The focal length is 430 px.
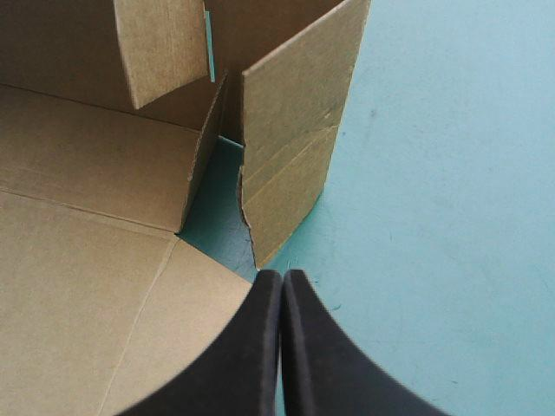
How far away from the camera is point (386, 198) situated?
35.3 cm

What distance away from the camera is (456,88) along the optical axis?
41.5cm

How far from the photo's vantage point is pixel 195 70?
283mm

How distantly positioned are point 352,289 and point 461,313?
0.078 metres

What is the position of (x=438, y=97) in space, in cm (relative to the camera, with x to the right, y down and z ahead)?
(15.3, -8.6, 40.8)

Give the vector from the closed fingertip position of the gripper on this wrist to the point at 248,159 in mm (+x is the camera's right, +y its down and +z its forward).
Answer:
(-14, -45, 72)

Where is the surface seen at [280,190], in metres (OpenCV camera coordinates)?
(0.002, 0.001, 0.256)

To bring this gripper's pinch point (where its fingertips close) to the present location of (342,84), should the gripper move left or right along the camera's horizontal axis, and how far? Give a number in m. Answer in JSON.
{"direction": "right", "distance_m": 0.036}

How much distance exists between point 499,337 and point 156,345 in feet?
0.779

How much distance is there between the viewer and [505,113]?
40.1 cm

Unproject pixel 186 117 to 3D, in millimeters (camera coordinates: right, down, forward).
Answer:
(-78, -61, 369)

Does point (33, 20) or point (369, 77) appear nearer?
point (33, 20)

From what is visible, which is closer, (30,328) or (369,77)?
(30,328)

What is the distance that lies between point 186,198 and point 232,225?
0.146 feet

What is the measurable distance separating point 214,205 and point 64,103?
0.174m

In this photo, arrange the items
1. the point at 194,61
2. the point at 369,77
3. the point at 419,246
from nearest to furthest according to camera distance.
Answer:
the point at 194,61 < the point at 419,246 < the point at 369,77

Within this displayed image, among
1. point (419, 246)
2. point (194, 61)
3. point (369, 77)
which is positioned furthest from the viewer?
point (369, 77)

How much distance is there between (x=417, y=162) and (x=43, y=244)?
0.307m

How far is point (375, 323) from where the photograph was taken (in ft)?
0.996

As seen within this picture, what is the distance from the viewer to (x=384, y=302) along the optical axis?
311 millimetres

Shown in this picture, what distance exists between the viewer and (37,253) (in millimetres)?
321

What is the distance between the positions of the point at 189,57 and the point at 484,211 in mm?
258

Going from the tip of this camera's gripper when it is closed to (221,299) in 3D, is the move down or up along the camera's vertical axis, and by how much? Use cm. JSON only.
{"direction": "down", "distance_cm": 4.8}

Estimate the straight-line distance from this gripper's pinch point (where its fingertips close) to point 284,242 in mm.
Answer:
209

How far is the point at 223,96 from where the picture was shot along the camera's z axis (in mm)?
318

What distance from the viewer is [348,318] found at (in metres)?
0.305

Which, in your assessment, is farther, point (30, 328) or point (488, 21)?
point (488, 21)
